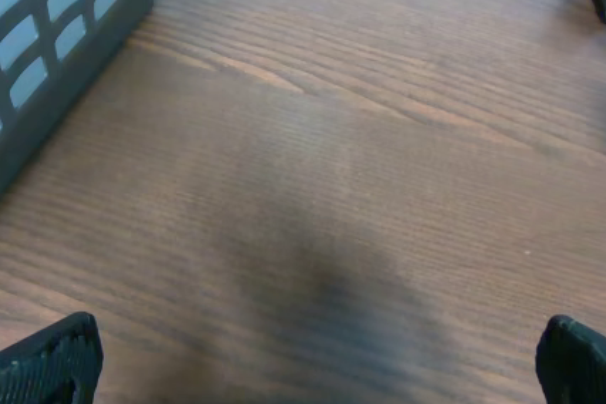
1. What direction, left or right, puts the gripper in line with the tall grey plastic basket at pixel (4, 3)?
Left.
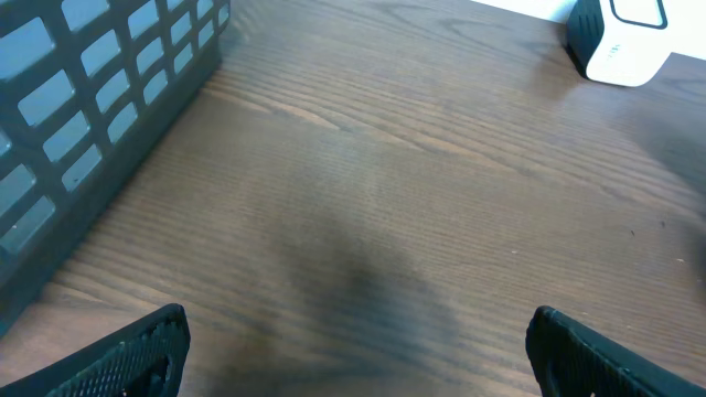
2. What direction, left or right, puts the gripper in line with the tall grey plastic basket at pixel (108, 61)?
Left.
